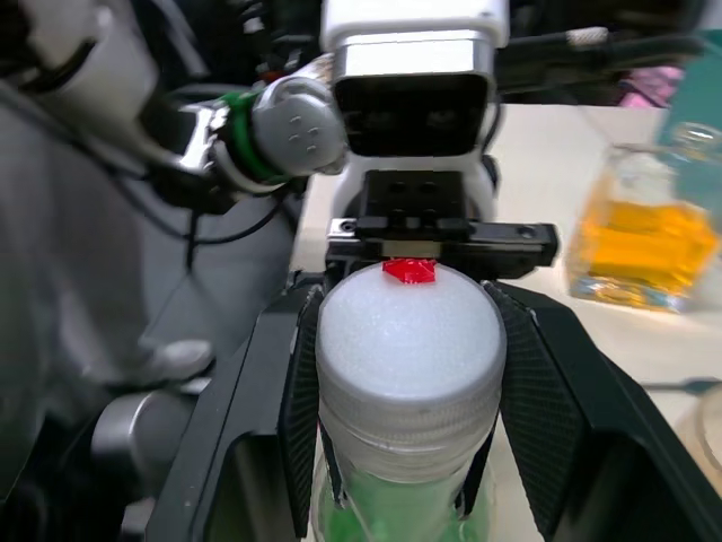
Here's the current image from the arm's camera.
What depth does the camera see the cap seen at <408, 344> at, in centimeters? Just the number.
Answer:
8.0
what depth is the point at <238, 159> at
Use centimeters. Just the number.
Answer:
28.4
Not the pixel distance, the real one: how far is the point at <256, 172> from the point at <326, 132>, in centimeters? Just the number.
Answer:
6.1
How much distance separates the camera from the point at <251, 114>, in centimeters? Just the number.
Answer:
26.5
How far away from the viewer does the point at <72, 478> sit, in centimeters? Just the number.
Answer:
34.1
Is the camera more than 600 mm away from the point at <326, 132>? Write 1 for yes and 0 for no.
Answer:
0
